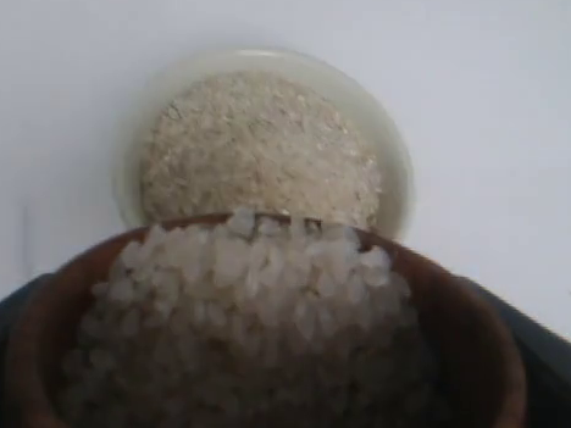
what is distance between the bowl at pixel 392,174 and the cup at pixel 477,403 Looks like 173 mm.
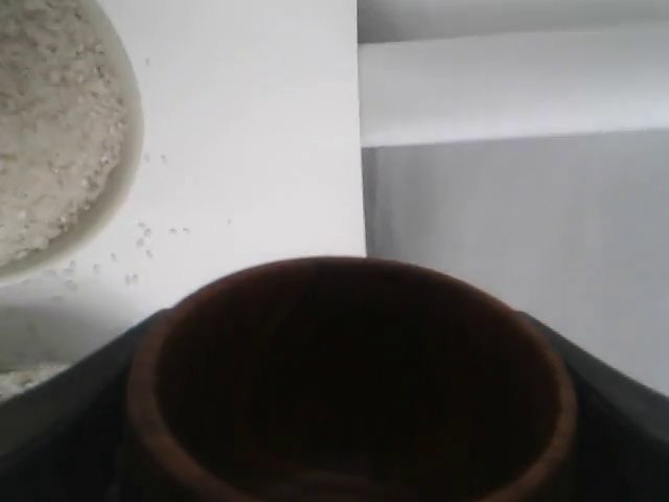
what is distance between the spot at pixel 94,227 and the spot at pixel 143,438 Looks like 158 mm.
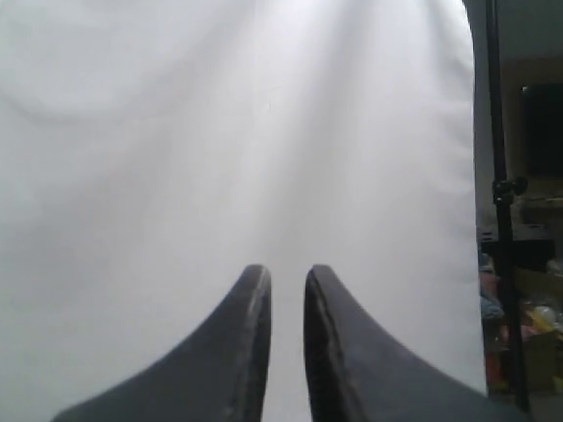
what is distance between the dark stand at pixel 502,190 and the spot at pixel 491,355 Looks like 2744 mm.
